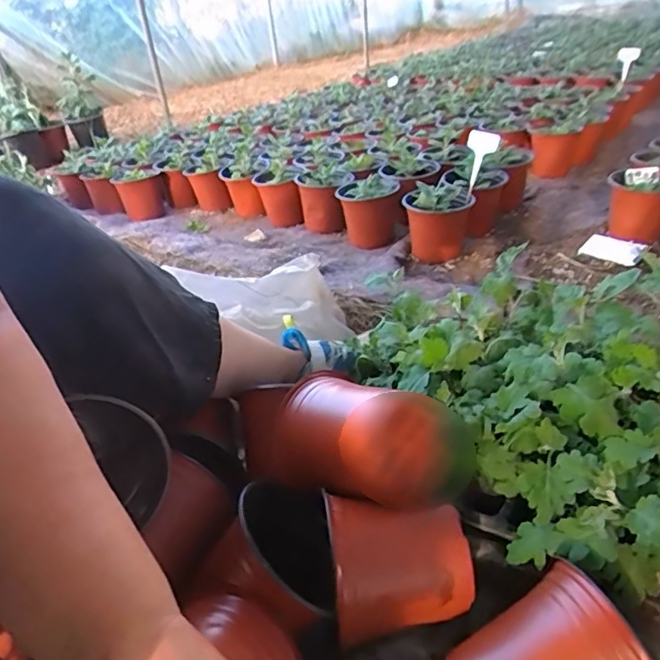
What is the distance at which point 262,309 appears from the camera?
31.73 inches

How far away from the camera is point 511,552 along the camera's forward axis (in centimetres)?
46.2

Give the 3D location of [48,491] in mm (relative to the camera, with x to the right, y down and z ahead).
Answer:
(-136, 78, 264)

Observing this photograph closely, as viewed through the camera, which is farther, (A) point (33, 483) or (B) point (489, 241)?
(B) point (489, 241)

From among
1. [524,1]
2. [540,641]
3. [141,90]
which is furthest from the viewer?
[141,90]

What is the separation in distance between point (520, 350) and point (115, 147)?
1.60 m

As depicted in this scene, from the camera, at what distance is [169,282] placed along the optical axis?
20.68 inches

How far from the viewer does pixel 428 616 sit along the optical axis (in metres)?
0.44

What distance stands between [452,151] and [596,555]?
94.9cm

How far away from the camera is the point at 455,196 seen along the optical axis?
102.4cm

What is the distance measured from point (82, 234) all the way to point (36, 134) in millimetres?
1677

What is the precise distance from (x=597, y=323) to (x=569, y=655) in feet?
1.10

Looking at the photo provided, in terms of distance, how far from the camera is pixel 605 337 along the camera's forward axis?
22.98 inches

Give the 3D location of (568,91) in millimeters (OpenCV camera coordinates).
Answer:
(605, -603, 1383)

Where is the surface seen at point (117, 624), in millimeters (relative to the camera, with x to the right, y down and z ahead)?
(-95, 131, 244)

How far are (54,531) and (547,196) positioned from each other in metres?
1.16

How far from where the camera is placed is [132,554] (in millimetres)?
265

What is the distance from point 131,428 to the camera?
45.8 centimetres

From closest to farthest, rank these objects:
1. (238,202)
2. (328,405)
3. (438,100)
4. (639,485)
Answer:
(639,485), (328,405), (238,202), (438,100)

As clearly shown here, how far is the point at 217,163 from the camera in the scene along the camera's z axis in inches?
56.89

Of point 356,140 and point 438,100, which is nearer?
point 356,140

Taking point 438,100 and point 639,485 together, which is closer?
point 639,485

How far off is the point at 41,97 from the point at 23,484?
99.39 inches
